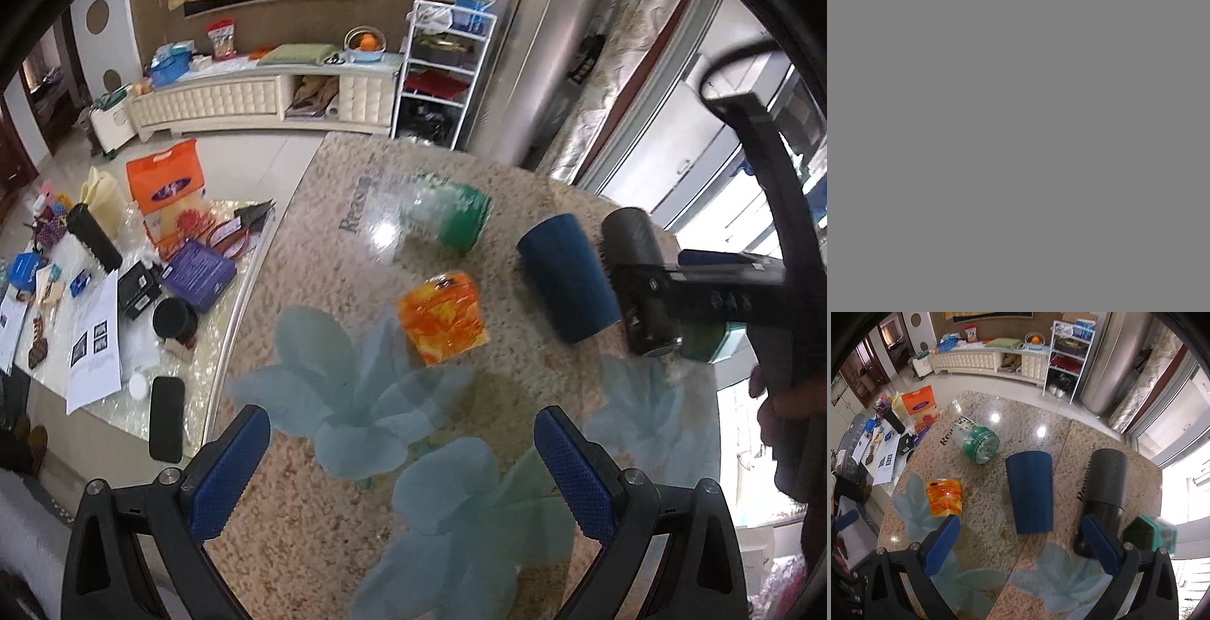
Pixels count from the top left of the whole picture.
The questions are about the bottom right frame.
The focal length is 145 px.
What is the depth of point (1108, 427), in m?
1.329
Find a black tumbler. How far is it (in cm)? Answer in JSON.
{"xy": [1104, 495], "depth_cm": 20.0}
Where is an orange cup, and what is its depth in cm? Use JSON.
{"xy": [945, 497], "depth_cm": 20.5}
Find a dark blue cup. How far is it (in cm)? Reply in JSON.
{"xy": [1029, 492], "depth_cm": 20.6}
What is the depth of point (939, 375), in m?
1.685
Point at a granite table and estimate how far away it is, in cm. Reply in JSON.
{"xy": [985, 544], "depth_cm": 23.7}
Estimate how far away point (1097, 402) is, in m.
1.256
